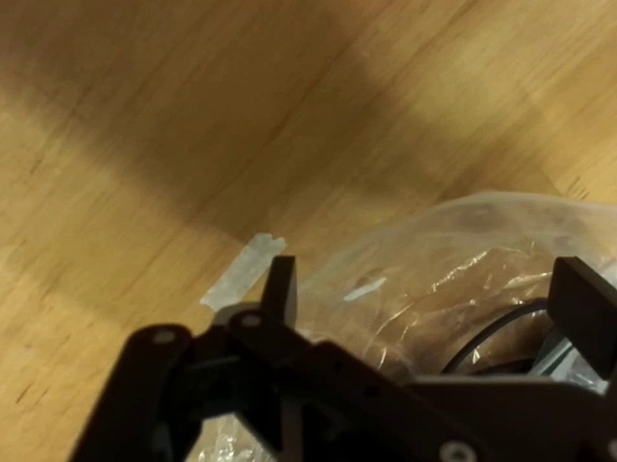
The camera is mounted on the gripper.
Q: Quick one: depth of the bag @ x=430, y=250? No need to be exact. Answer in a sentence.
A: The bag @ x=430, y=250 appears at a camera distance of 0.20 m.
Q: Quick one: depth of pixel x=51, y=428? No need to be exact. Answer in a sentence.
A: Pixel x=51, y=428 appears at a camera distance of 0.21 m.
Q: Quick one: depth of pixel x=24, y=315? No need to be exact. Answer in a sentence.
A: Pixel x=24, y=315 appears at a camera distance of 0.18 m.
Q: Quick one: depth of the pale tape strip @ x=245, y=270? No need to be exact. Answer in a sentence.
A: The pale tape strip @ x=245, y=270 appears at a camera distance of 0.19 m.
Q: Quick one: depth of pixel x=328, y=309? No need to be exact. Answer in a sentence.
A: Pixel x=328, y=309 appears at a camera distance of 0.21 m.
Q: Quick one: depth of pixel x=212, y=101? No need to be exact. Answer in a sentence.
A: Pixel x=212, y=101 appears at a camera distance of 0.16 m.
